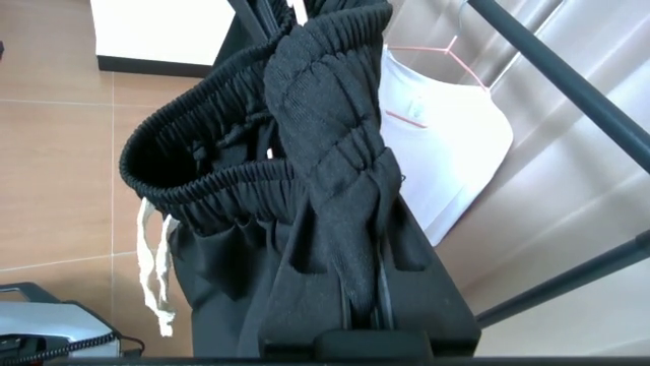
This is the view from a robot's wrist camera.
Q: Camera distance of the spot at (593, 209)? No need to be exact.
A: 55 cm
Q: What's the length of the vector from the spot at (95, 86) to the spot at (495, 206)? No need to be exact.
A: 177 cm
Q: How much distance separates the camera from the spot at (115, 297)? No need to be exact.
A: 107 cm
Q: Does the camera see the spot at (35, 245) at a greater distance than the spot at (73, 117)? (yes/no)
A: no
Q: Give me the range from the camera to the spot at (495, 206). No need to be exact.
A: 70 cm
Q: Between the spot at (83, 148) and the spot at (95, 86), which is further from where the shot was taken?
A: the spot at (95, 86)
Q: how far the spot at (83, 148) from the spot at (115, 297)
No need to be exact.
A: 66 cm
